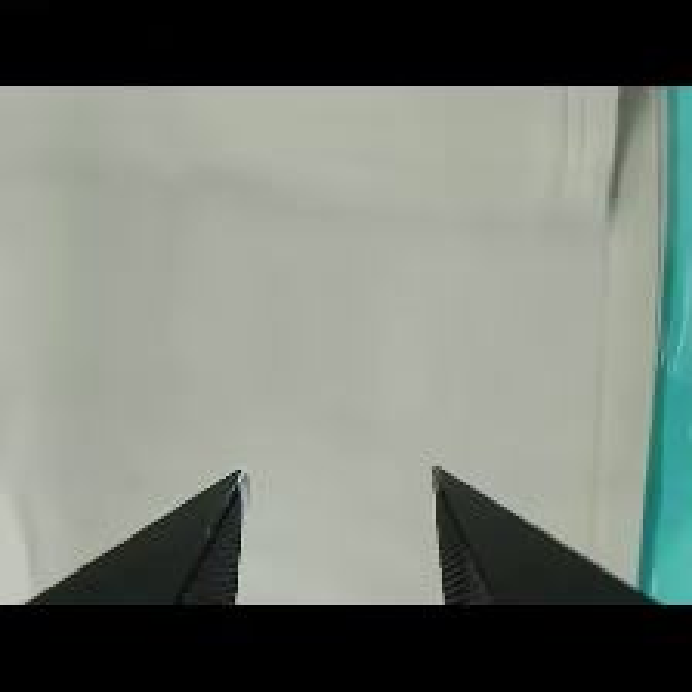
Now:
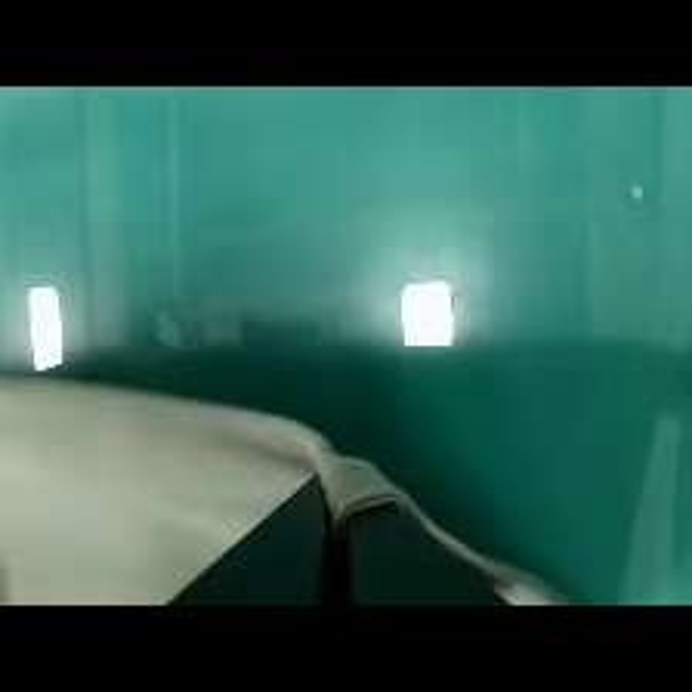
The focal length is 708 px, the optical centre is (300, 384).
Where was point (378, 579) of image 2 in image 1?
on the gripper
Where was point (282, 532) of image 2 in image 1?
on the gripper
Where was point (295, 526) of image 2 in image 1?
on the gripper
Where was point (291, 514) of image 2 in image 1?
on the gripper
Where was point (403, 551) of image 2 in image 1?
on the gripper
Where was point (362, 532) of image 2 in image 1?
on the gripper
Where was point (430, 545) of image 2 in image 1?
on the gripper
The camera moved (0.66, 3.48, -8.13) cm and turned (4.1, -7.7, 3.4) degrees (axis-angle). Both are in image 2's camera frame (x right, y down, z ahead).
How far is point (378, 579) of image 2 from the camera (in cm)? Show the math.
In image 1: it moves with the camera, so can't triangulate
Depth by eye ≈ 11.9 cm
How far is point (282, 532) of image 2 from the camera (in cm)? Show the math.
In image 1: it moves with the camera, so can't triangulate
Depth by eye ≈ 13.3 cm
